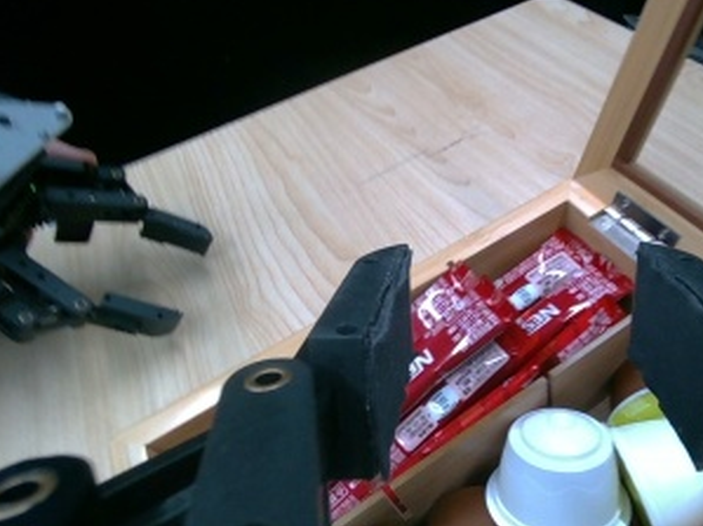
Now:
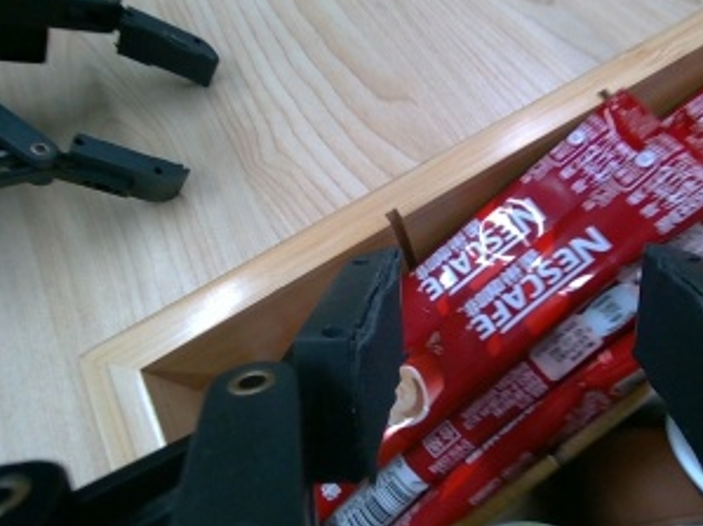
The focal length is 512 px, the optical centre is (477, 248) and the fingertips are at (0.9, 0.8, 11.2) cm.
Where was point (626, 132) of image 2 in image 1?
[457, 289]
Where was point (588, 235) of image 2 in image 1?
[424, 354]
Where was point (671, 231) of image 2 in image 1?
[467, 350]
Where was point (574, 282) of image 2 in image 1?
[415, 384]
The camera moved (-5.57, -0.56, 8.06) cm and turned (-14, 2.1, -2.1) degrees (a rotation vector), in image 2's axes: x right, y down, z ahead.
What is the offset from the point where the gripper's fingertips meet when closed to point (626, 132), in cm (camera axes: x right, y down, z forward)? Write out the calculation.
Same point in image 1: (457, 289)
Lens distortion: small
Corrected for the turn = (457, 289) rotated by (14, -2.1, 2.1) degrees = (439, 162)
Disparity in x = 439 - 626 = -187 px
Pixels from centre = 439 - 477 = -38 px
Depth = (focal length * move right - pixels from centre * move ahead) / disparity = (512 * (-5.57) - (-38) * 8.06) / (-187) = (-2851.84 - (-306.28)) / (-187) = -2545.56 / (-187) = 13.6 cm
Right of the camera = (x - centre x) * depth / focal length = (626 - 477) * 13.6 / 512 = 4.0 cm
Down from the camera = (y - centre y) * depth / focal length = (132 - 248) * 13.6 / 512 = -3.1 cm
From the fingertips = (right, down, depth) - fingertips = (4.0, -3.1, 13.6) - (0.9, 0.8, 11.2) = (3.1, -3.9, 2.4) cm
Between the fingers? no
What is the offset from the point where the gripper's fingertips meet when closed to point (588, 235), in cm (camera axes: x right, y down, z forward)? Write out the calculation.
Same point in image 1: (424, 354)
Lens distortion: small
Corrected for the turn = (424, 354) rotated by (14, -2.1, 2.1) degrees = (405, 225)
Disparity in x = 405 - 588 = -183 px
Pixels from centre = 405 - 477 = -72 px
Depth = (focal length * move right - pixels from centre * move ahead) / disparity = (512 * (-5.57) - (-72) * 8.06) / (-183) = (-2851.84 - (-580.32)) / (-183) = -2271.52 / (-183) = 12.4 cm
Right of the camera = (x - centre x) * depth / focal length = (588 - 477) * 12.4 / 512 = 2.7 cm
Down from the camera = (y - centre y) * depth / focal length = (235 - 248) * 12.4 / 512 = -0.3 cm
From the fingertips = (right, down, depth) - fingertips = (2.7, -0.3, 12.4) - (0.9, 0.8, 11.2) = (1.8, -1.1, 1.2) cm
Between the fingers? maybe
